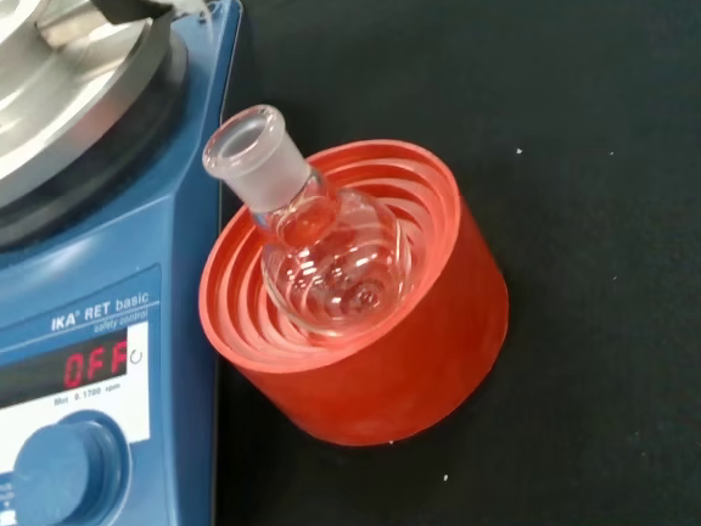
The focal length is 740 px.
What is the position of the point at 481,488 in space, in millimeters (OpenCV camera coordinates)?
(38, 65, 217)

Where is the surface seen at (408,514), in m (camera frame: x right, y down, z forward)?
(0.017, 0.074, 0.222)

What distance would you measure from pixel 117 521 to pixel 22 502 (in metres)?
0.030

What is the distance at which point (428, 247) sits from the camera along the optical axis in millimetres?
233

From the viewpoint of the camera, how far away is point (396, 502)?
226 millimetres

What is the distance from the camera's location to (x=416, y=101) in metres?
0.346

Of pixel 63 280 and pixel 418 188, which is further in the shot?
pixel 63 280

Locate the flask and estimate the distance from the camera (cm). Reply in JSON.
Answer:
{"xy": [330, 255], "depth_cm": 23.0}

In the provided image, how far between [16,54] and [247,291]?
5.24 inches

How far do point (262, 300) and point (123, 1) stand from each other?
0.399 feet

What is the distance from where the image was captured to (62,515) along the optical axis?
8.79 inches

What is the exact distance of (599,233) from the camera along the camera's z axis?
25.6 centimetres

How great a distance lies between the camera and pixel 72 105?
28.0cm

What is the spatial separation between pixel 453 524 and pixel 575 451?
0.132 ft

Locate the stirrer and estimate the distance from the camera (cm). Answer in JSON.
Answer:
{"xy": [80, 364], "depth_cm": 25.5}

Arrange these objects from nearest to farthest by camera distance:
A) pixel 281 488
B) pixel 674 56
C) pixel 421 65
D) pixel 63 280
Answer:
pixel 281 488 < pixel 63 280 < pixel 674 56 < pixel 421 65

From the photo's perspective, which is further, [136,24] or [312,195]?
[136,24]

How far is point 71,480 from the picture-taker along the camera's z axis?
22.5 cm

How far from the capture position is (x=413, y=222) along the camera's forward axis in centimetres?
24.9

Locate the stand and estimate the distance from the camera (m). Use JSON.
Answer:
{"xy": [398, 364], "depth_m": 0.214}
